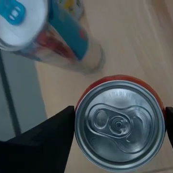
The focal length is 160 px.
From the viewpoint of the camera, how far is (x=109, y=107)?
9.6 cm

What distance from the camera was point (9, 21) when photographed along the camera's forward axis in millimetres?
111

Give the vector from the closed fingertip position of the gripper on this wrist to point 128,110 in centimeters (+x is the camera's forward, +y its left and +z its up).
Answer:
(-1.3, 0.0, 0.5)

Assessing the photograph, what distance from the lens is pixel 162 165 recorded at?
183 mm

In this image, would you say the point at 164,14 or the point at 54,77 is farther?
the point at 164,14

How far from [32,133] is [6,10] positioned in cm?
8.4

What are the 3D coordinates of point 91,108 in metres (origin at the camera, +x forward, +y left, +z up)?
(0.099, -0.003, -0.013)

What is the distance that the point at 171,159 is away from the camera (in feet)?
0.589

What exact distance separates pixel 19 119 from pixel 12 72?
45.0 cm

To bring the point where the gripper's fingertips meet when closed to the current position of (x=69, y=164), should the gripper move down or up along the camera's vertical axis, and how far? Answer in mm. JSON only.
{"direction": "down", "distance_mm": 95}

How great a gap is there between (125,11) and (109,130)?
0.183 meters

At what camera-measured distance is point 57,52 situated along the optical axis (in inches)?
5.27

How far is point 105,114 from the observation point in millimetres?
97

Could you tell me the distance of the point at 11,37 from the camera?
0.369ft

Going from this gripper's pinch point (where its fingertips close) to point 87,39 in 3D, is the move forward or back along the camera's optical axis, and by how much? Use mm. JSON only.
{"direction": "forward", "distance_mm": 62}

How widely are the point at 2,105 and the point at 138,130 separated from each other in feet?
5.760

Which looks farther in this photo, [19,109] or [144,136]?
[19,109]

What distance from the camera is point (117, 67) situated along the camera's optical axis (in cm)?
21.5

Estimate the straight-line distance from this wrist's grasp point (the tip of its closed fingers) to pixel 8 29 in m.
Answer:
0.098

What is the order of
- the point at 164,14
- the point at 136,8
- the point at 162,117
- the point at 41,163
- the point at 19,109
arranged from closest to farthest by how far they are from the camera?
1. the point at 41,163
2. the point at 162,117
3. the point at 136,8
4. the point at 164,14
5. the point at 19,109

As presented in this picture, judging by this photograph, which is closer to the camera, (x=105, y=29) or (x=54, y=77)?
(x=105, y=29)

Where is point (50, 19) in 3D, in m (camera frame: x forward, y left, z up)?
(0.110, 0.024, 0.046)

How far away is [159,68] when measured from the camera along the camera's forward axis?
0.192 m

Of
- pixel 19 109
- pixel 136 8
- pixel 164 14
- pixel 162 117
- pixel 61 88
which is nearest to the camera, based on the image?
pixel 162 117

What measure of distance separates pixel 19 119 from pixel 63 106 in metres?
1.450

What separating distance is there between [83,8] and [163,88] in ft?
0.740

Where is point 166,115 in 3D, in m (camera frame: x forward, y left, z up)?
(0.094, -0.052, -0.019)
